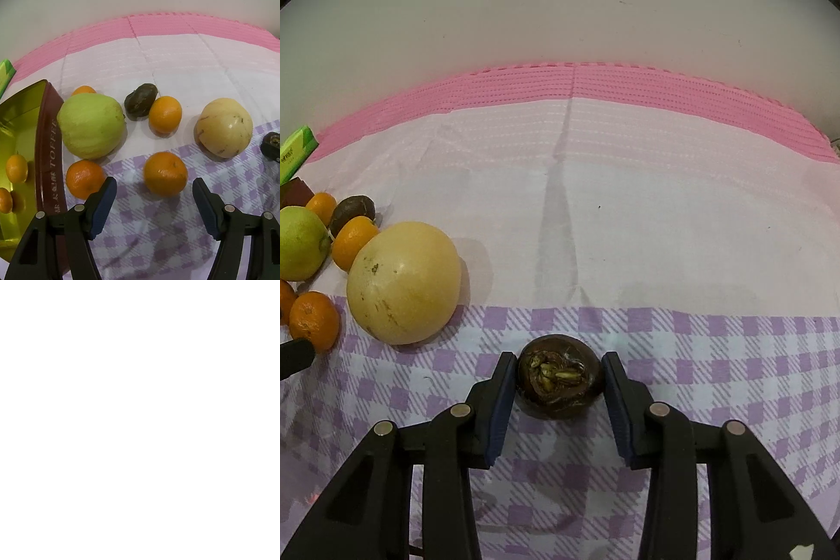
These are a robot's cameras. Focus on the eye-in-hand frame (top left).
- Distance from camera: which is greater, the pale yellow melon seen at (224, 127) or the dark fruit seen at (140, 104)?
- the dark fruit
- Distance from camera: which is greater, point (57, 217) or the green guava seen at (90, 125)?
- the green guava seen at (90, 125)
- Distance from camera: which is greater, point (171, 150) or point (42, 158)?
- point (171, 150)
